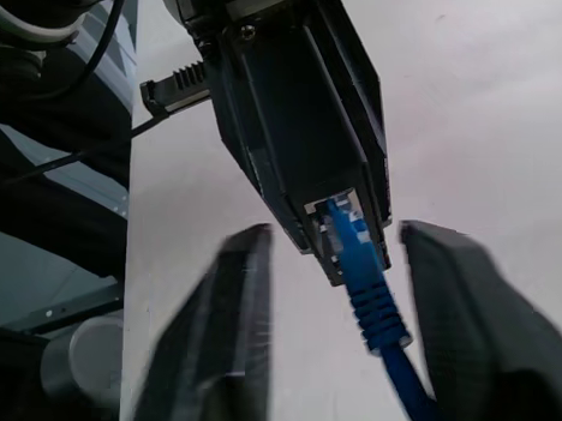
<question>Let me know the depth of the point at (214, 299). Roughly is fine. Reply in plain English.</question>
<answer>7 cm, roughly.</answer>
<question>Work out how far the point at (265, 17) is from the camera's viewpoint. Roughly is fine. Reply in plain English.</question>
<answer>About 12 cm.</answer>
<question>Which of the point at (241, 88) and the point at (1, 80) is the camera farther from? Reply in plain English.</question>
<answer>the point at (1, 80)</answer>
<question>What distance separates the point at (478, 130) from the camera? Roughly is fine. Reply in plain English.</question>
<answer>That's 28 cm.</answer>
